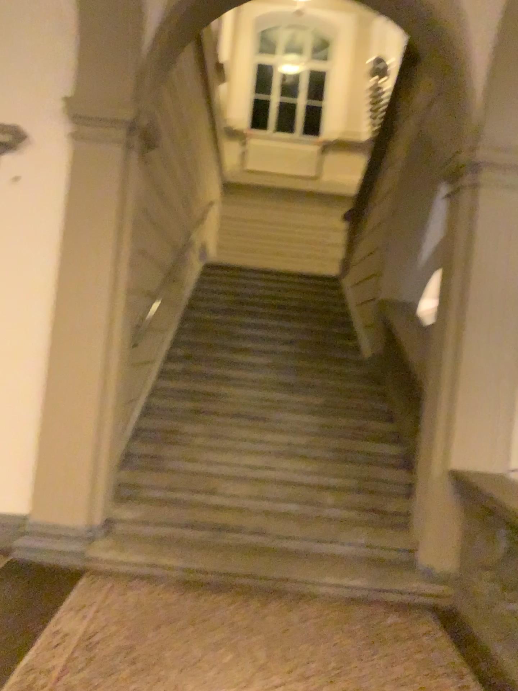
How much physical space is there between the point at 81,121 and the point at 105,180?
40cm

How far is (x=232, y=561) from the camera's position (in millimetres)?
3768

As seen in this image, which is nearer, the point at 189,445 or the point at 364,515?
the point at 364,515

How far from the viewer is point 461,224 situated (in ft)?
12.7

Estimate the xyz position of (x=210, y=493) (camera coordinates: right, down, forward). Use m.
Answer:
(-0.36, 1.18, 4.38)

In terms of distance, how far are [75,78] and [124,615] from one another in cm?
330

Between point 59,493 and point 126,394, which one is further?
point 126,394

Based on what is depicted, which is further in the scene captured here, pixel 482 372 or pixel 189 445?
pixel 189 445

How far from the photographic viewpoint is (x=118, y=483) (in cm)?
439

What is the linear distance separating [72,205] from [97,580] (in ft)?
7.78

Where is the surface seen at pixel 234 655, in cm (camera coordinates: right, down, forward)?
(-11, 157, 286)

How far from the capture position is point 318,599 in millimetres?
3588

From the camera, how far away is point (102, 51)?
3.73m

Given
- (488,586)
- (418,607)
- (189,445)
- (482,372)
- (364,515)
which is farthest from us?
(189,445)

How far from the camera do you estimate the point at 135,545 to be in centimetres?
383

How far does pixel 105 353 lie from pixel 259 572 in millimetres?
1738

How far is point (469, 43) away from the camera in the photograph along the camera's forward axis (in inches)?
147

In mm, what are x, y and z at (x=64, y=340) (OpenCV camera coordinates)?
(-1254, 14, 3762)

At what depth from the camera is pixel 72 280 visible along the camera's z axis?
12.4 ft

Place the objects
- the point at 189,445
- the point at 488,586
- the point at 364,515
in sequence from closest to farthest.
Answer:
the point at 488,586 < the point at 364,515 < the point at 189,445

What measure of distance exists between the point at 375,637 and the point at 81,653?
5.16 ft

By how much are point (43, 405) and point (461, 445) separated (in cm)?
275

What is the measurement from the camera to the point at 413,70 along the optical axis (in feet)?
14.3
